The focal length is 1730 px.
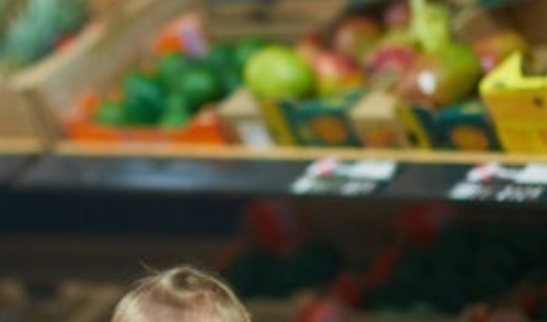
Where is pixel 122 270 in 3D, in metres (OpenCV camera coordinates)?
(-0.48, 0.35, 5.53)

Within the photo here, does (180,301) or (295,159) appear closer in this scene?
(180,301)

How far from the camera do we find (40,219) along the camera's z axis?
232 inches

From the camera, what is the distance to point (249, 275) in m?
4.79

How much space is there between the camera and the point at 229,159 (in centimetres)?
412

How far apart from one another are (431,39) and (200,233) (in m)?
1.54

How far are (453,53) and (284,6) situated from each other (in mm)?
1154

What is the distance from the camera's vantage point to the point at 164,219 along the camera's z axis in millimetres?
5523

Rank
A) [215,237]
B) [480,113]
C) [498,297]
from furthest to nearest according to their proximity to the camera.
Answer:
[215,237] > [498,297] > [480,113]

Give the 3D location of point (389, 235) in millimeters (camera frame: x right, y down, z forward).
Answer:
(326, 209, 4951)

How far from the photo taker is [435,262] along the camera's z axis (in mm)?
4526

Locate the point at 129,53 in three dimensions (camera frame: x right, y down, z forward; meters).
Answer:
(-0.41, -0.30, 4.92)

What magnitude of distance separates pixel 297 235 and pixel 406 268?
569 mm

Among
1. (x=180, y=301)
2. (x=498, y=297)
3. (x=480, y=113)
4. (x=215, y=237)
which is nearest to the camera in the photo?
(x=180, y=301)

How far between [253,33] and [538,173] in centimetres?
150

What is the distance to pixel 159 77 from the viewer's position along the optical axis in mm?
4677

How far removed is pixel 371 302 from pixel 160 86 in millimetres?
797

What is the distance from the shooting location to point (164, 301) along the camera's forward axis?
95.8 inches

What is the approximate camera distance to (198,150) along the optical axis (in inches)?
166

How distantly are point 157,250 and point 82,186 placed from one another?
1.23m

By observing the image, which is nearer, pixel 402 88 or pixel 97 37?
pixel 402 88

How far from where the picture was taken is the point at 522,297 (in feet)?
14.0
